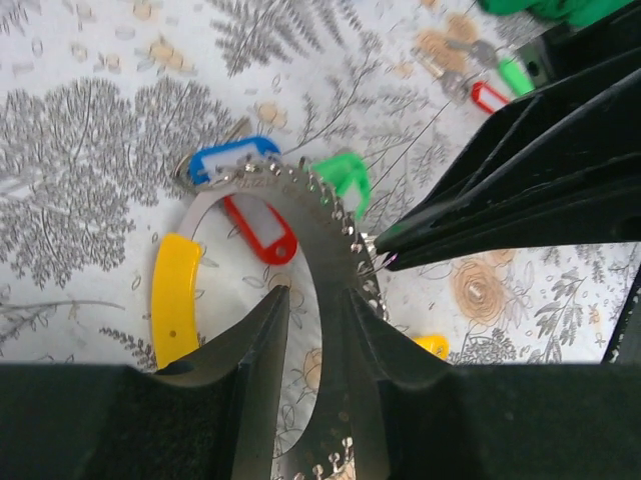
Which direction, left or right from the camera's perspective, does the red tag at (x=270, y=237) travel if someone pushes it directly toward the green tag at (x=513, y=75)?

right

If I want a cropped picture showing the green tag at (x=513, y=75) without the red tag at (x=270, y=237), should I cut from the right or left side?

left

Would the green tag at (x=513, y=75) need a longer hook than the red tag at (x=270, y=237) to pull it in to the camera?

yes

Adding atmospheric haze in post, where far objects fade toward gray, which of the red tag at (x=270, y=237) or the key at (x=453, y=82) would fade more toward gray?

the key

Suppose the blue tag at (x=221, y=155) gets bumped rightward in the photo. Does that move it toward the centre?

yes

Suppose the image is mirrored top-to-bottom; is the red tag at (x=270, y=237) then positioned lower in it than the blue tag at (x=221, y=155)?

no

